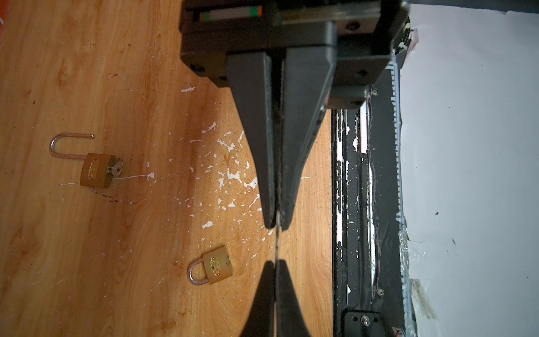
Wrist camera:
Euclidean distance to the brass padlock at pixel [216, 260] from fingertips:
0.273 meters
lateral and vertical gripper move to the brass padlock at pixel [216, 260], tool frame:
left 0.096 meters, down 0.199 meters
